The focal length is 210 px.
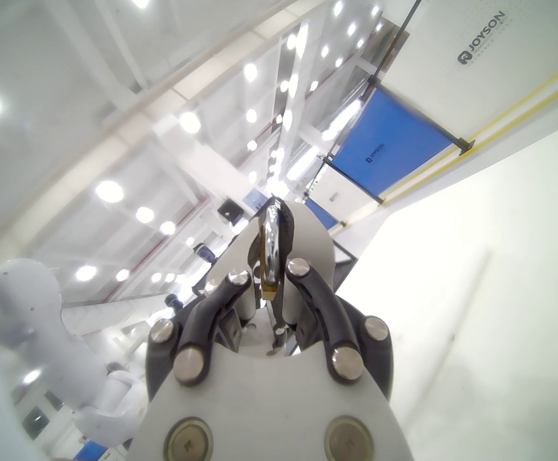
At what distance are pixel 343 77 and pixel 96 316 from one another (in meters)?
9.13

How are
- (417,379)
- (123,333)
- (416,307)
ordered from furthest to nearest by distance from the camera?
(123,333) → (416,307) → (417,379)

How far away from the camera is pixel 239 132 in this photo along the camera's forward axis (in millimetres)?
5068

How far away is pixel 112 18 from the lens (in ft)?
7.52

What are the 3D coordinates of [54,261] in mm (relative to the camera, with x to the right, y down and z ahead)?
(-4077, 789, 3576)

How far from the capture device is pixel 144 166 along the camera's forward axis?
383.1 cm

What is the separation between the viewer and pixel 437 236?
1.266 ft

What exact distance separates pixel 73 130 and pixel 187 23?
7.422ft

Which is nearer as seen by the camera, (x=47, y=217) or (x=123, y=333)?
(x=47, y=217)

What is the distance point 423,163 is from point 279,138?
4664 millimetres

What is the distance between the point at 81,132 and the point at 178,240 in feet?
11.68

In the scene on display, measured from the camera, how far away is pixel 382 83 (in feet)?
6.41

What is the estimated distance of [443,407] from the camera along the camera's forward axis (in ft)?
0.59

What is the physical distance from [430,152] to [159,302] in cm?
764.3

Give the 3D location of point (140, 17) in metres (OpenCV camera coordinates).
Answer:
(-1.770, -2.611, 2.495)

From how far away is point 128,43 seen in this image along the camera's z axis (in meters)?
2.60

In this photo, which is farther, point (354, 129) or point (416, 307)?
point (354, 129)

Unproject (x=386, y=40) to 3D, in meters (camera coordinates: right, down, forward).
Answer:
(3.107, -5.003, 5.592)

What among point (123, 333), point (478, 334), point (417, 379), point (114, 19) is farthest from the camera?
point (123, 333)

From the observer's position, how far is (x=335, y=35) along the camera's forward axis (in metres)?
4.80

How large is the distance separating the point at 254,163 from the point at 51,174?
14.490 ft

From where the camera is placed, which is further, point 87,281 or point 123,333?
point 123,333

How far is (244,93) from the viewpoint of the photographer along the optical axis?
4.36m
